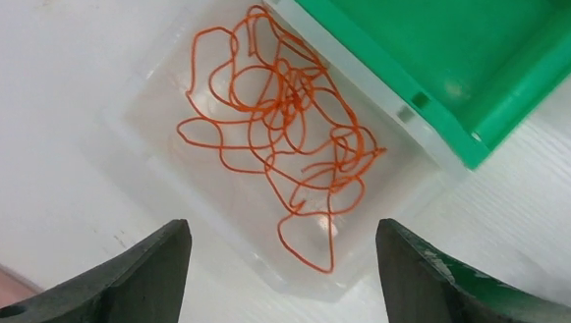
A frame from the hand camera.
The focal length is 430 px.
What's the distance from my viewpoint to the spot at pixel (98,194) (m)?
0.331 m
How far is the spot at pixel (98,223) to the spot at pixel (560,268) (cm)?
33.7 cm
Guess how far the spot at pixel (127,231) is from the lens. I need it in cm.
33.0 cm
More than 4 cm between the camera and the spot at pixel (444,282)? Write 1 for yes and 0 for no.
1
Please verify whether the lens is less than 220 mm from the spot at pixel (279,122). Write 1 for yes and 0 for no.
0
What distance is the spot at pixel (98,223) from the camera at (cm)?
33.3 cm
